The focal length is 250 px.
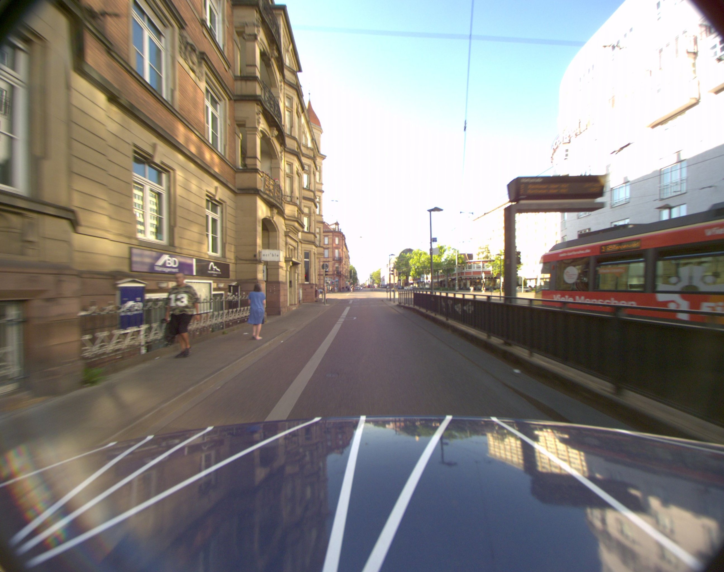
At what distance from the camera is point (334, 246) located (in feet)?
228

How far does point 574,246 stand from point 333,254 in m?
62.2

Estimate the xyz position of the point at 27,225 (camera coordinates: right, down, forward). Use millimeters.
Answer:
(-4338, -817, 3283)

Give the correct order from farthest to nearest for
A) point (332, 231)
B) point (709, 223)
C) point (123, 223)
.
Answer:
point (332, 231) > point (709, 223) > point (123, 223)

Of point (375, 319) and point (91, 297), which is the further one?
point (375, 319)

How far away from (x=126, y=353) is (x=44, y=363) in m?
1.35

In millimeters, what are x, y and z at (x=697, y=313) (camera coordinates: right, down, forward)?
(8039, 602, 6121)

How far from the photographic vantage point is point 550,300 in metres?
11.0

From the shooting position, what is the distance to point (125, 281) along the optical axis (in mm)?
5682

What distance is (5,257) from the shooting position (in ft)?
10.2

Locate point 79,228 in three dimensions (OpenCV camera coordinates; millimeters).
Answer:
(-5155, -1097, 4620)

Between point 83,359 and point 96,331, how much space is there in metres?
1.25

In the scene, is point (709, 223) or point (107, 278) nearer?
point (107, 278)

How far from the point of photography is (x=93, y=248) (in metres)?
4.94

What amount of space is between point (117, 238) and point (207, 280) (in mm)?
3421

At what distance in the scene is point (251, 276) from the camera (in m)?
10.7

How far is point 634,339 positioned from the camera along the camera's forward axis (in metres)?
7.25

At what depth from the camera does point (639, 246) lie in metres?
7.46

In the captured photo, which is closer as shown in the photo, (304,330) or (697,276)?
(697,276)

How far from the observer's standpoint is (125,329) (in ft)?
18.2

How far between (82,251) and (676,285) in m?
13.5

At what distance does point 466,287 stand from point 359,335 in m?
70.0

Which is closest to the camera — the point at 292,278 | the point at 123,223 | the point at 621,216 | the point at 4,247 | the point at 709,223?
the point at 4,247
